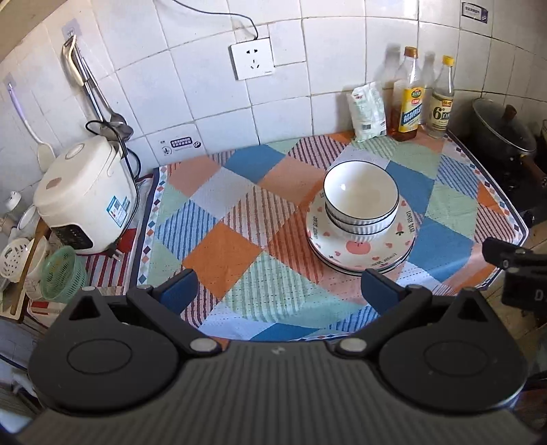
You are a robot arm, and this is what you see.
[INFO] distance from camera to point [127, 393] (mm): 38
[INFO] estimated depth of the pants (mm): Not in frame.
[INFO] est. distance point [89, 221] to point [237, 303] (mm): 367
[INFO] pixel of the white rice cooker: [85, 194]
